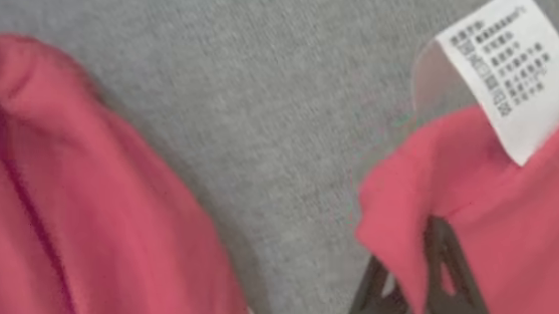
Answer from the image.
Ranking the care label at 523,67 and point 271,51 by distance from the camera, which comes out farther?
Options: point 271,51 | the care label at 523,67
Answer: point 271,51
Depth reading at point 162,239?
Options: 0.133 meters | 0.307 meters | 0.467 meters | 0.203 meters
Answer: 0.133 meters
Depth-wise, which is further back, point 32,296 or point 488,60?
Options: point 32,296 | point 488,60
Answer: point 32,296
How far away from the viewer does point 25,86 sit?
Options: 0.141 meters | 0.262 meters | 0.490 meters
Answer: 0.141 meters
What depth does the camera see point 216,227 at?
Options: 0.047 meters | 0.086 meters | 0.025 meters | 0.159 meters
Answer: 0.159 meters
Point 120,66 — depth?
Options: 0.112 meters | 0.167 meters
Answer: 0.167 meters
